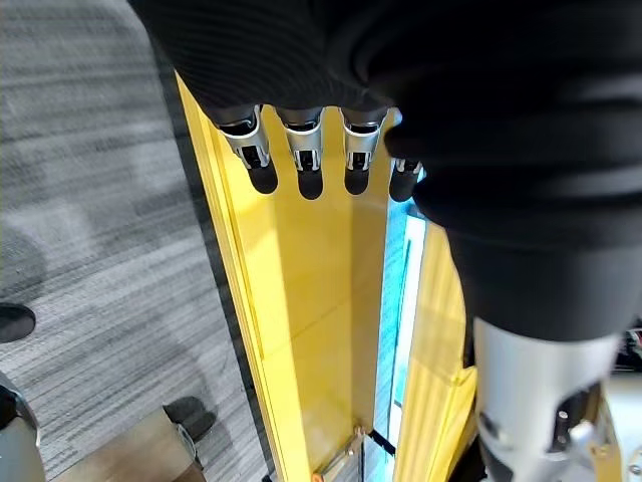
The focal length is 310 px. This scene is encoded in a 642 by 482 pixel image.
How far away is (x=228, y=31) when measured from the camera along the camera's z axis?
63 millimetres

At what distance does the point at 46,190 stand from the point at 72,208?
4.2 cm

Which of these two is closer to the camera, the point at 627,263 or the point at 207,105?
the point at 627,263

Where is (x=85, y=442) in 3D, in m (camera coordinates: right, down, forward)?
(-0.493, 0.373, 0.639)

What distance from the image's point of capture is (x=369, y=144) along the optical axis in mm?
159

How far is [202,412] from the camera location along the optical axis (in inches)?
33.38

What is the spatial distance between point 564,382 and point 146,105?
66.8 cm

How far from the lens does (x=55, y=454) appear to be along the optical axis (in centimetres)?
60.1

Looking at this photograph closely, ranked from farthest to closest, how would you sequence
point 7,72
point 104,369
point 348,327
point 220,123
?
point 348,327 > point 104,369 > point 7,72 > point 220,123

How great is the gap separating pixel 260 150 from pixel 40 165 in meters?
0.53

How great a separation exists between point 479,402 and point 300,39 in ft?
0.30

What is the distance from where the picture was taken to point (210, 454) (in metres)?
0.93

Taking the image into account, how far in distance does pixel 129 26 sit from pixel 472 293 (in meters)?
0.67

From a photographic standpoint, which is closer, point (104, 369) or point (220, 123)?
point (220, 123)

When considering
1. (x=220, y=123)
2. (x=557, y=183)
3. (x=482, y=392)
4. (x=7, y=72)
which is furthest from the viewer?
(x=7, y=72)

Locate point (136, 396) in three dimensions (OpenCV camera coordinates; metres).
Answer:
(-0.418, 0.300, 0.690)

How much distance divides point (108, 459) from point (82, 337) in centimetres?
28.8

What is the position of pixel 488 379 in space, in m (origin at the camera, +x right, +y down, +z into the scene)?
(0.036, 0.027, 0.072)

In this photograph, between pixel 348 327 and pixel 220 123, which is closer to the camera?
pixel 220 123

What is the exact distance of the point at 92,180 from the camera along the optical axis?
525mm

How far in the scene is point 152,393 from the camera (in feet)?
2.35

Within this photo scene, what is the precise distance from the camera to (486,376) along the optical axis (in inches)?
2.84

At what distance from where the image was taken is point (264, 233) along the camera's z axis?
0.51 metres
